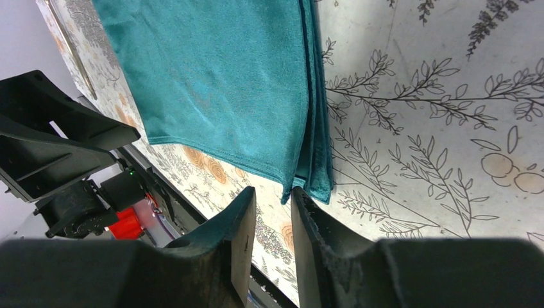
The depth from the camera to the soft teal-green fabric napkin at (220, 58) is 6.9 in.
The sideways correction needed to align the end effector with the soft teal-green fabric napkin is 1.3 in to the left.
